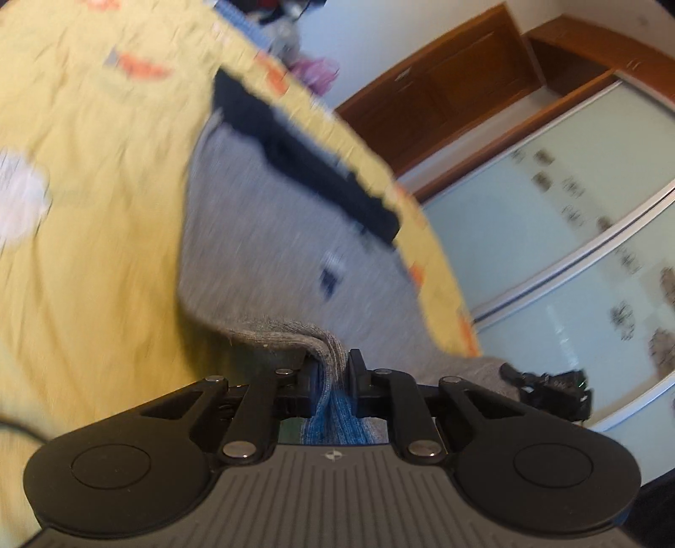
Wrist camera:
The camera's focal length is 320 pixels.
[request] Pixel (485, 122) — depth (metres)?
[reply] 2.453 metres
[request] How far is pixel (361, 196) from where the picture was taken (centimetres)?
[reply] 54.1 centimetres
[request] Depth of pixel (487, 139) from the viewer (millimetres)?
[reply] 2399 millimetres
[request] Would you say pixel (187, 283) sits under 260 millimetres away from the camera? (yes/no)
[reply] Yes
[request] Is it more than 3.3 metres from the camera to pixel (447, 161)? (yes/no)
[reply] No
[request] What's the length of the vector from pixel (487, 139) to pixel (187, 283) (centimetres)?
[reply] 296.1 centimetres
